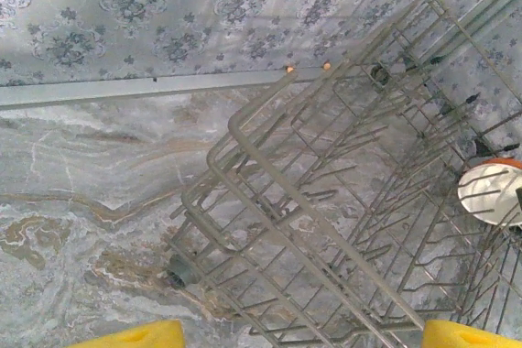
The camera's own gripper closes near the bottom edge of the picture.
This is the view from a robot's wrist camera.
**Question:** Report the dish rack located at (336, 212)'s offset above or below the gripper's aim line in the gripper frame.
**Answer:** It's 0.150 m down in the gripper's frame.

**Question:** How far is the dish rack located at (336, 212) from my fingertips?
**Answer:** The gap is 0.408 m.

